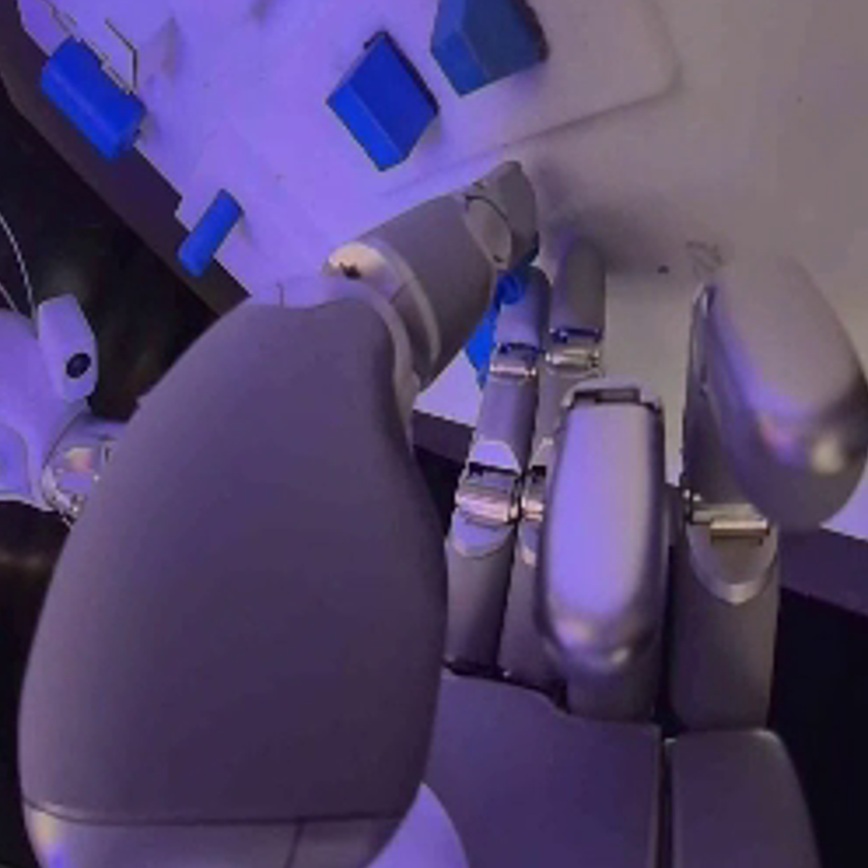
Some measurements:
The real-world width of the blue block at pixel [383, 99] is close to 2.0 cm.
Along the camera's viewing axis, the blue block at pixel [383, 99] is 10.8 cm out.
